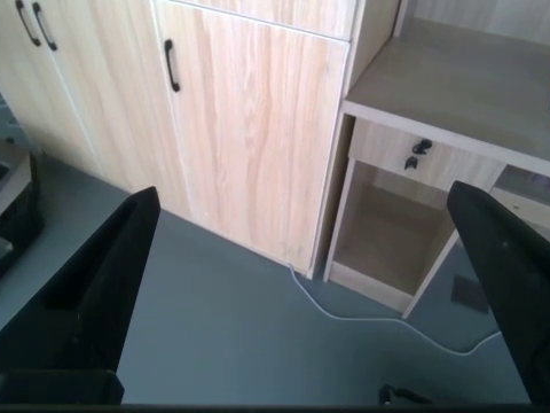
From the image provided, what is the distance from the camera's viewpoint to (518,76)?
0.825m

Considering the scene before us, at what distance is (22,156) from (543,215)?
4.645ft

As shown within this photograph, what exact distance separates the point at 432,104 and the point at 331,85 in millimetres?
201

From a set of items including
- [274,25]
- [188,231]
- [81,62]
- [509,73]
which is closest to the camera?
[274,25]

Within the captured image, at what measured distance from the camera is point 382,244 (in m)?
1.184

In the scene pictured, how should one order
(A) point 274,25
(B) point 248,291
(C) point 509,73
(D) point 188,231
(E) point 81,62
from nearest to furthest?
(A) point 274,25 < (C) point 509,73 < (E) point 81,62 < (B) point 248,291 < (D) point 188,231

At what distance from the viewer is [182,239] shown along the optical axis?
1286mm

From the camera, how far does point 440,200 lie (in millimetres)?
1228

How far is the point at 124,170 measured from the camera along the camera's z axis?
125.3 centimetres

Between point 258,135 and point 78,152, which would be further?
point 78,152

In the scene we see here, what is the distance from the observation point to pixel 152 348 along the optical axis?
1056 millimetres

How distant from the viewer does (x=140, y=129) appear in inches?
42.07

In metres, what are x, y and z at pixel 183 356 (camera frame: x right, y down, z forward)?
(-0.258, 0.420, 1.046)

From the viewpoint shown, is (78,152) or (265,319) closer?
(265,319)

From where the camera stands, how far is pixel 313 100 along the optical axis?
30.36 inches

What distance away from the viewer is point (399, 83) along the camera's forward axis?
0.791 meters

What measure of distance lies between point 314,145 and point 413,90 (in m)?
0.227

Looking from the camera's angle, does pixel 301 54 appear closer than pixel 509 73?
Yes

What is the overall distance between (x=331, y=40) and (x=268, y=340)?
0.803m

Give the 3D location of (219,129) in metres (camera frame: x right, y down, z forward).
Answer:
(-0.140, -0.190, 0.931)

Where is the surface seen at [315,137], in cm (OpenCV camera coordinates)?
(8.6, -15.0, 82.8)

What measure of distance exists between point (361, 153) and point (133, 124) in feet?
2.127

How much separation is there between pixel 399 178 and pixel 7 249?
1.258m
